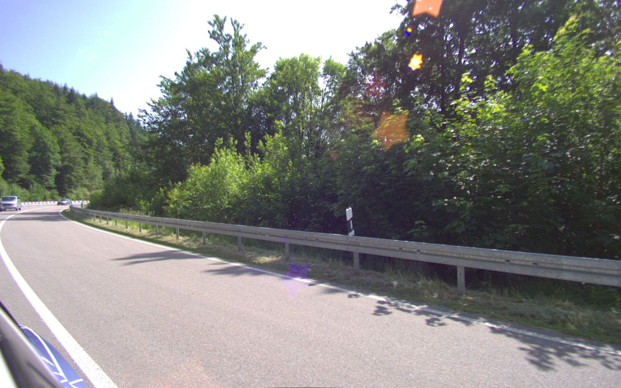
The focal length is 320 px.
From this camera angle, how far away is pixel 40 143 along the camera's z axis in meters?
79.4

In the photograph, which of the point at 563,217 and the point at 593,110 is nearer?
the point at 563,217

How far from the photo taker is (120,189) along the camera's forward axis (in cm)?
3268

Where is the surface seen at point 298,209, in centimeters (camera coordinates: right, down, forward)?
(-28, 64, 1256)

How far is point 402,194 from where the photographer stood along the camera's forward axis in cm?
805

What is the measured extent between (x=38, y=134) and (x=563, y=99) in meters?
102

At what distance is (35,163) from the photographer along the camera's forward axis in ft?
261

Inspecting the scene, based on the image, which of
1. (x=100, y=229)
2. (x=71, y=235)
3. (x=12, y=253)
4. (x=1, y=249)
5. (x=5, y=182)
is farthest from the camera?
(x=5, y=182)

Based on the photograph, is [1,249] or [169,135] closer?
[1,249]

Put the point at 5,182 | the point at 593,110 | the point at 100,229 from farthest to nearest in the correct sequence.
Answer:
the point at 5,182 > the point at 100,229 > the point at 593,110

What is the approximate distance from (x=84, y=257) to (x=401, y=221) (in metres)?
8.30

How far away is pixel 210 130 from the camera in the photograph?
33201 millimetres

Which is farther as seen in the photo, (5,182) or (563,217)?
(5,182)

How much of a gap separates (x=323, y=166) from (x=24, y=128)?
8823cm

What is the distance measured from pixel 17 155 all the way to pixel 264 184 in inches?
3458

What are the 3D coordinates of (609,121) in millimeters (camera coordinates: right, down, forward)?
(6289, -1438, 6674)

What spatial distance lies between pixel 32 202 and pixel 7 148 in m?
12.0

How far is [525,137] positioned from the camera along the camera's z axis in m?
7.63

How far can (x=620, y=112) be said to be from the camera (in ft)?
19.7

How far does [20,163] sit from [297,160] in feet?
280

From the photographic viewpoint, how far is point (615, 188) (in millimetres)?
6755

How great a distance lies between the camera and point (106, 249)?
10.0 m

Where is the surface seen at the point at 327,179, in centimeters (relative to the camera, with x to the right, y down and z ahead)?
(81, -49, 1218)
